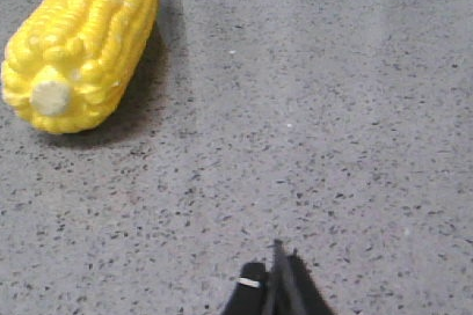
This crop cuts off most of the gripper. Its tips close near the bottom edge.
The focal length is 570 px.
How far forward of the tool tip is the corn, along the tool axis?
The remaining forward travel before the fingers are even with the corn is 11.8 centimeters.
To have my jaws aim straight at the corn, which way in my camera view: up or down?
In image space, the end effector points at the corn after moving up.
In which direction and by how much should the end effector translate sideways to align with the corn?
With respect to the gripper tips, the lateral displacement of the corn is 7.7 centimeters left.
